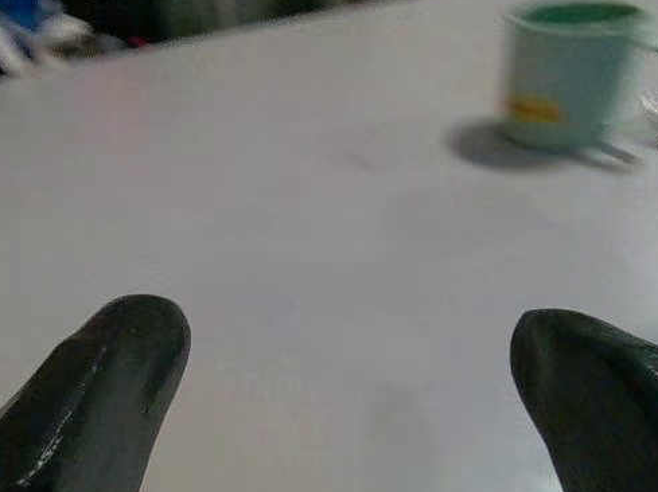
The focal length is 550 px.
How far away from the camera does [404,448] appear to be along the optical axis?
7.49 inches

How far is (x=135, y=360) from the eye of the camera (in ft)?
0.255

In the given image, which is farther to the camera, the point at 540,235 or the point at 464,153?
the point at 464,153

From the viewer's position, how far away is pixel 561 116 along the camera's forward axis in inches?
14.01

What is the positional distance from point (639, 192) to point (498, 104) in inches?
5.76

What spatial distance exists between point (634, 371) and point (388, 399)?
0.474 feet

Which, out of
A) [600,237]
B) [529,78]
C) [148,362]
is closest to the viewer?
[148,362]

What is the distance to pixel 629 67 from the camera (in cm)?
34.3

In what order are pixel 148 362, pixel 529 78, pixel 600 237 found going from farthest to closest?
pixel 529 78 > pixel 600 237 > pixel 148 362

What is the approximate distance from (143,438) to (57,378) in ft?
0.069

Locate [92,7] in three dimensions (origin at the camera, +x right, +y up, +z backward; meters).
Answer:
(-0.377, 0.380, -0.870)

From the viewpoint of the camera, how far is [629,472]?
0.230ft

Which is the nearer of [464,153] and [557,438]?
[557,438]

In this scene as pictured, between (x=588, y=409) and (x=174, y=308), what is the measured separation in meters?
0.068

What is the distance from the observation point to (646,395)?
0.223 ft

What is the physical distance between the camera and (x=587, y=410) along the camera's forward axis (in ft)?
0.260

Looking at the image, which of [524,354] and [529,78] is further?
[529,78]

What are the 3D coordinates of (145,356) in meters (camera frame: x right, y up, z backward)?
(-0.028, -0.017, -0.082)

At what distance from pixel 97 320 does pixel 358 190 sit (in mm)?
270

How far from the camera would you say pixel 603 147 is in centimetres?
36.6

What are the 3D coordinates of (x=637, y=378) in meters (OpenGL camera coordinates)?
(0.039, -0.017, -0.070)

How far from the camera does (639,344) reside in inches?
2.99

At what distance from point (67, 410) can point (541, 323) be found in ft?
0.250
